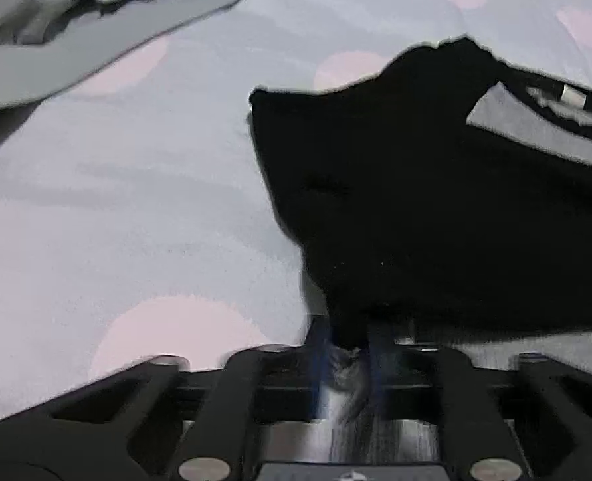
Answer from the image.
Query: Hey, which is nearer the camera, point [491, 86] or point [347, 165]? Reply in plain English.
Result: Point [347, 165] sits closer.
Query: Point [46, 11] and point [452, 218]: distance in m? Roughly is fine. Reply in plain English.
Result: Around 0.22 meters, point to point.
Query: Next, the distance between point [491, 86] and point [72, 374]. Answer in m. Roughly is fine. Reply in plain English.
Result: Roughly 0.25 meters in a straight line.
